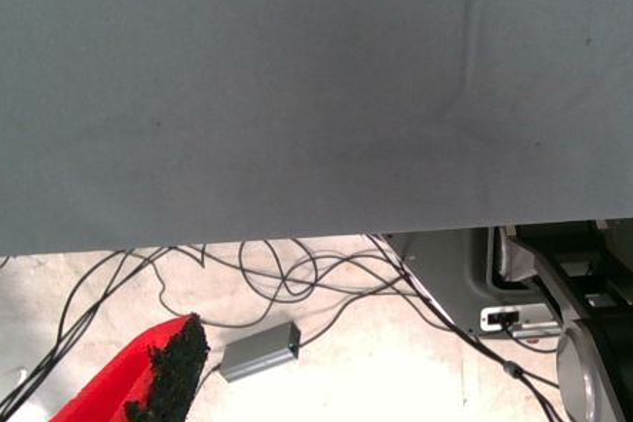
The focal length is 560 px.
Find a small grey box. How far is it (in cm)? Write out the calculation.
Pixel: (268, 348)
Edges: (221, 365), (300, 337)
Apparent size = sqrt((300 - 221)^2 + (365 - 337)^2) = 84 px
True size ≈ 21.8 cm
Depth = focal length * true size / apparent size = 560 * 21.8 / 84 = 145.3 cm
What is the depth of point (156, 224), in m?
0.250
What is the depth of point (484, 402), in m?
1.622
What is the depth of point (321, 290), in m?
1.383
